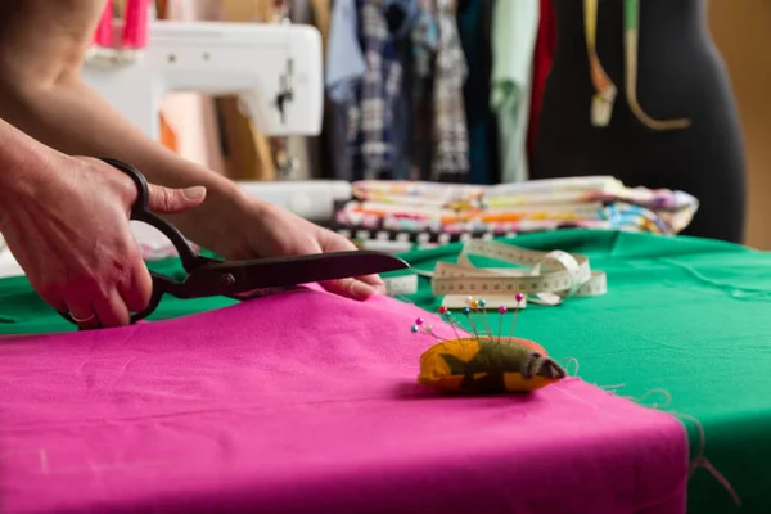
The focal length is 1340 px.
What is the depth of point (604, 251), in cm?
127.4
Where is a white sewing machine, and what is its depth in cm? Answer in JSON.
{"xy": [239, 72], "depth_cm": 155.3}
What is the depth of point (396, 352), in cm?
84.8
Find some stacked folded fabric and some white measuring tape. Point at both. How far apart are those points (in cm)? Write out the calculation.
Stacked folded fabric: pixel (515, 207), depth ≈ 157.7 cm
White measuring tape: pixel (509, 280), depth ≈ 105.9 cm
Gap in the image plane ≈ 9.5 cm
Depth gap = 157.7 − 105.9 = 51.8 cm
Distance = √(gap in the image plane² + depth gap²) = √(9.5² + 51.8²) = 52.7 cm
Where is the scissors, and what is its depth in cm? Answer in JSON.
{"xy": [243, 271], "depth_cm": 96.0}
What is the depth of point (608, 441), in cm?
69.9
